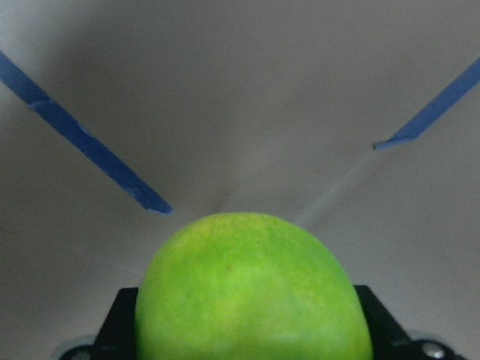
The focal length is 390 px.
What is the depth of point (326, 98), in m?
0.193
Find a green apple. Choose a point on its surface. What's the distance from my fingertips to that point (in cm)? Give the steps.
Where the fingertips would meet: pixel (241, 299), depth ≈ 16.0 cm
Green apple: pixel (241, 285), depth ≈ 13.6 cm
Forward = object depth - fingertip depth = 13.6 - 16.0 = -2.4 cm
Right of the fingertips ≈ -0.2 cm
Down from the fingertips ≈ -1.3 cm
Distance = √(forward² + right² + down²) = √((-2.4)² + (-0.2)² + (-1.3)²) = 2.7 cm
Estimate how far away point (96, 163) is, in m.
0.191
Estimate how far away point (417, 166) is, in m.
0.205
